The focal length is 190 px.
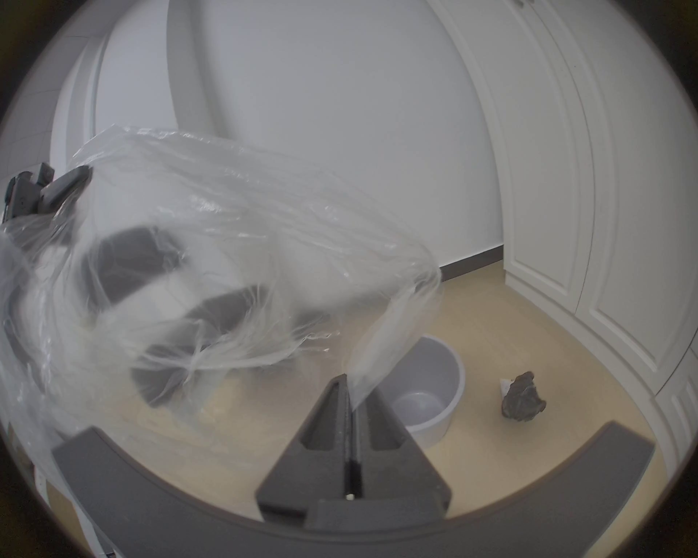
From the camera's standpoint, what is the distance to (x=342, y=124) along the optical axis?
64.2 centimetres

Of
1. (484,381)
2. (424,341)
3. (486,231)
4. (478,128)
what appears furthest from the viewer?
(486,231)

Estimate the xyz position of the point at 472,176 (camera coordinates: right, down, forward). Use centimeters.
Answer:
(59.8, -50.3, 73.3)

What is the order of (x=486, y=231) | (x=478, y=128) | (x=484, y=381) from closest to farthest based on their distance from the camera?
(x=484, y=381) → (x=478, y=128) → (x=486, y=231)

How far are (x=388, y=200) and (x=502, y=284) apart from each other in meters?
0.691

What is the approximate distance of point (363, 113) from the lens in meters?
0.622

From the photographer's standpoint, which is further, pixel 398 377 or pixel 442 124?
pixel 442 124

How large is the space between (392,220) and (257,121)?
763mm

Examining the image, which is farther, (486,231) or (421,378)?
(486,231)

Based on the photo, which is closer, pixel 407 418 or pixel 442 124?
pixel 407 418

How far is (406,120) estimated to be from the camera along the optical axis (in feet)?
2.081

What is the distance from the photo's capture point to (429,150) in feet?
2.265

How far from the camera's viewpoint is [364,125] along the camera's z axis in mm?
645

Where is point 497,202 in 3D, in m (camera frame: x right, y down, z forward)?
(0.787, -0.408, 0.784)

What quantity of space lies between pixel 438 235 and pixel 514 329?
0.543m

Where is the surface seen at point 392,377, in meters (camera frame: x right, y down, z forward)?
(0.117, 0.261, 0.460)

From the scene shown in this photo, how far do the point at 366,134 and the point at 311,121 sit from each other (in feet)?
0.785

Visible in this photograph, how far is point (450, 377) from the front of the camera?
0.347 meters

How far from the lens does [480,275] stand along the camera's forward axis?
89.2 cm

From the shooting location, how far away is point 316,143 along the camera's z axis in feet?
2.210

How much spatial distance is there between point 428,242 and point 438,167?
361mm

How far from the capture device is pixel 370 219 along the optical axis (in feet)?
2.708

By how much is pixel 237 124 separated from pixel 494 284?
4.664ft
